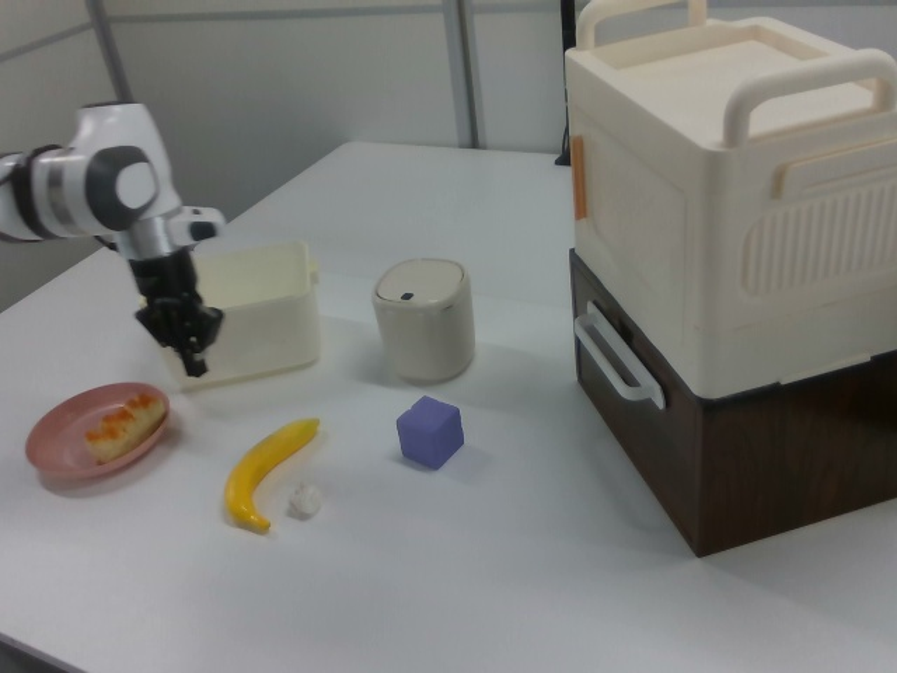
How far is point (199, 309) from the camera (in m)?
1.073
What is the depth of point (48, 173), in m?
0.898
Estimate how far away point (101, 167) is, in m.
0.896
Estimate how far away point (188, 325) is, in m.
1.088
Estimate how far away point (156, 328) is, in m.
1.118
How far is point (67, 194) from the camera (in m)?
0.891
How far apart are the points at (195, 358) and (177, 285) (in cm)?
11.4
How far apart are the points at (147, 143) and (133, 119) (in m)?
0.030
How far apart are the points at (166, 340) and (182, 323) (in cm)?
5.6
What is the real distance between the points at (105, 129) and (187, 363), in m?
0.327
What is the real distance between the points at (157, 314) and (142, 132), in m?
0.237
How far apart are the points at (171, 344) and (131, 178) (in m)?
0.264
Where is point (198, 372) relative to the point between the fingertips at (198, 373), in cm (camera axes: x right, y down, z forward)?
0.5, -0.3, -1.6
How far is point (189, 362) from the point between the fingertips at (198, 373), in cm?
1.9
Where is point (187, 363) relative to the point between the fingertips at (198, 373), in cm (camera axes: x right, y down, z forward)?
-1.1, -1.4, -1.3
